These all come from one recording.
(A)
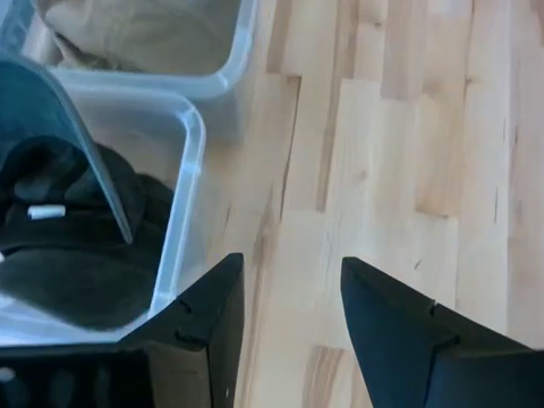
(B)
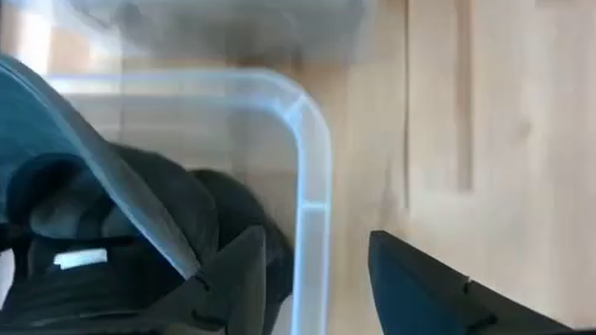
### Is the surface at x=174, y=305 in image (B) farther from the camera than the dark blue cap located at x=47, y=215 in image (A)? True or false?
False

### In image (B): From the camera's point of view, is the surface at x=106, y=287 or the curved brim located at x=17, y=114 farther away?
The surface at x=106, y=287

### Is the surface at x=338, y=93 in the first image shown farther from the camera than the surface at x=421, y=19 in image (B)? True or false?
True

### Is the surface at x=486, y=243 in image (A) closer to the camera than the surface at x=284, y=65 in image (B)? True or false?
False

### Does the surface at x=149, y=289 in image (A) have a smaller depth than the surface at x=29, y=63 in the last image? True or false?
True

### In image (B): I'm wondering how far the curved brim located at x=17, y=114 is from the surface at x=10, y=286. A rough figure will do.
13 centimeters

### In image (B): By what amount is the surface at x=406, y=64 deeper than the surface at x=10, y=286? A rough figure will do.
6 centimeters

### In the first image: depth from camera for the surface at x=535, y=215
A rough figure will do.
38 centimeters

